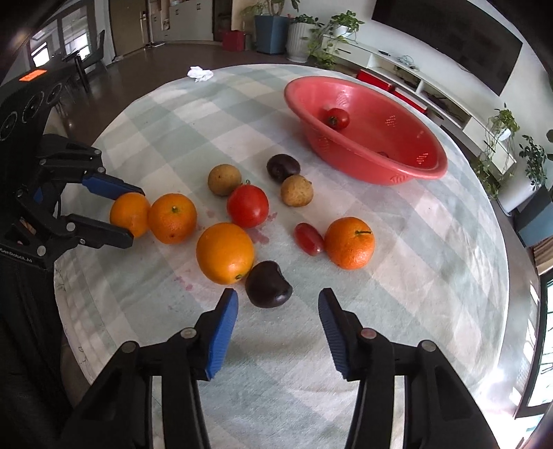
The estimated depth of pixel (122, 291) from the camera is 12.7 centimetres.
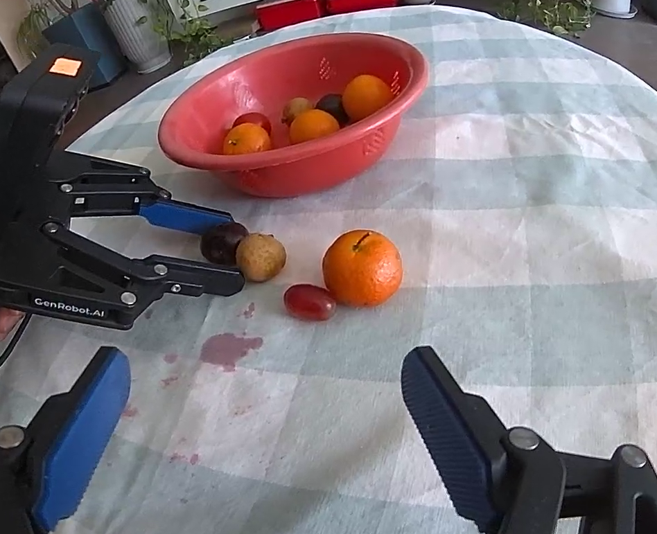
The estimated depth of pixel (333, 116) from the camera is 28.6 centimetres.
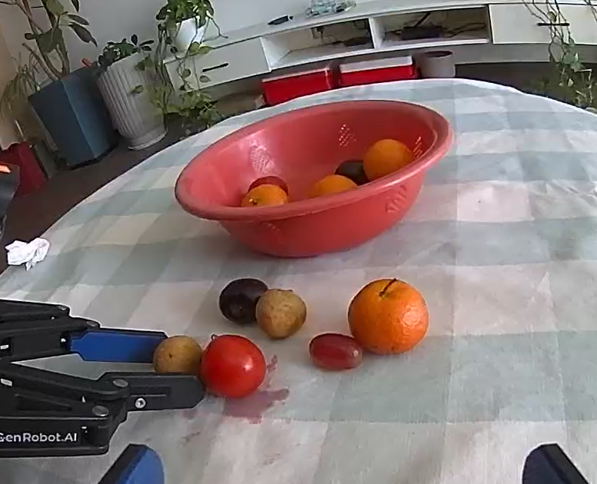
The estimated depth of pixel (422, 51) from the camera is 202.1 centimetres.
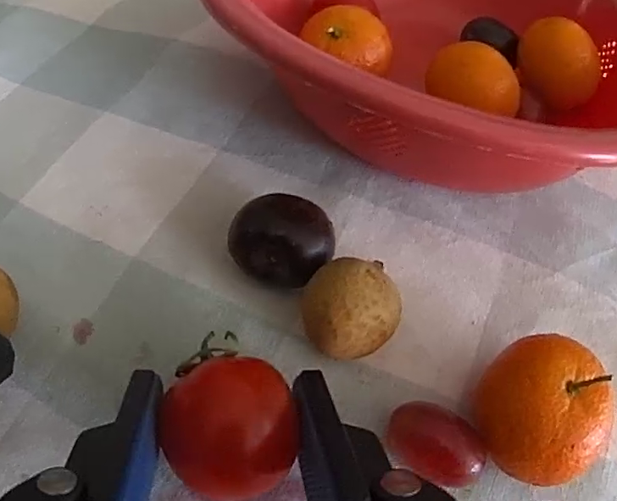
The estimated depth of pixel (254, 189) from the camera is 17.5 centimetres.
